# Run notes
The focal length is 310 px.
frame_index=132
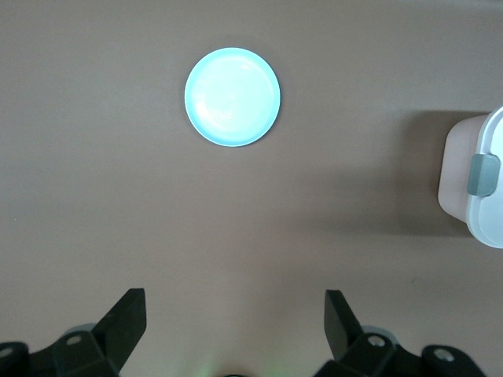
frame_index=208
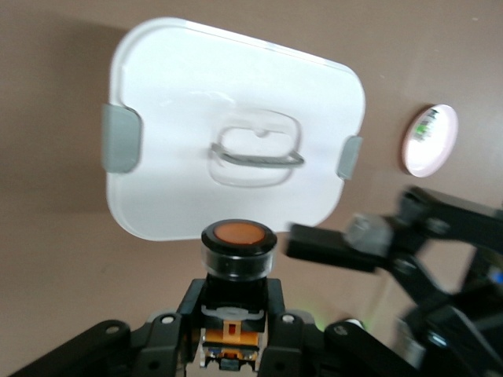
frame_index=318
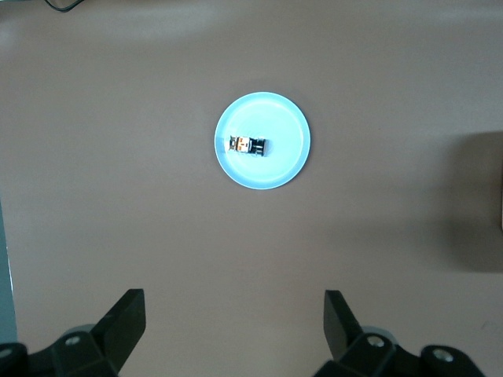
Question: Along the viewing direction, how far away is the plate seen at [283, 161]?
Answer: 59.3 cm

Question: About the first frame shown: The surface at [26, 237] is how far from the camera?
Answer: 66.6 cm

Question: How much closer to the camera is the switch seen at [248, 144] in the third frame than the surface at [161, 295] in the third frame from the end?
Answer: 10.6 cm

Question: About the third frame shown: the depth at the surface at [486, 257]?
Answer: 56.0 cm

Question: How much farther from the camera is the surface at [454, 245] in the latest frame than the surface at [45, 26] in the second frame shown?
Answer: 21.4 cm

